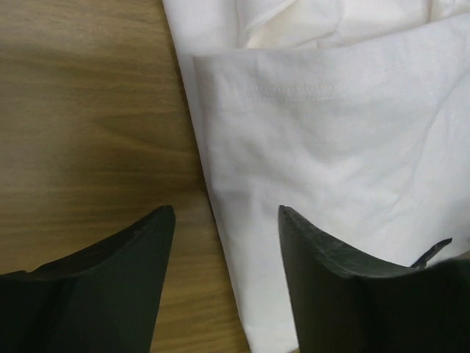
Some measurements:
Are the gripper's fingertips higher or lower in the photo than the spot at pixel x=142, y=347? Higher.
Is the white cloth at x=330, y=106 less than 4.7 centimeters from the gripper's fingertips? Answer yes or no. No.
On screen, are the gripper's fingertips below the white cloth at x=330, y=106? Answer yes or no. Yes.
